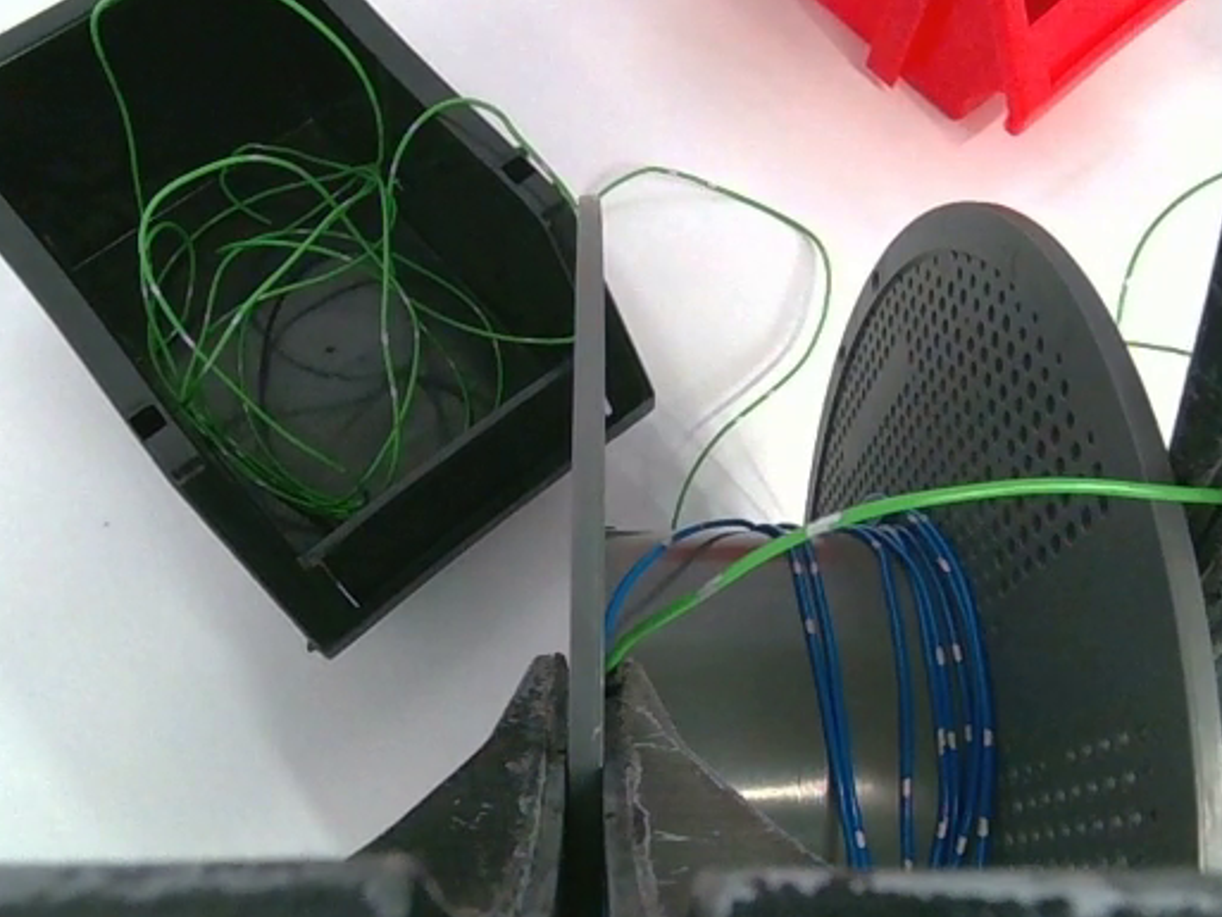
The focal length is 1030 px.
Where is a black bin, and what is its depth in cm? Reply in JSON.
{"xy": [241, 51], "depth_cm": 31.2}
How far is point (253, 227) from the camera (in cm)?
34.6
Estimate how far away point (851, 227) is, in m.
0.359
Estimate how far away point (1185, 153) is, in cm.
37.5
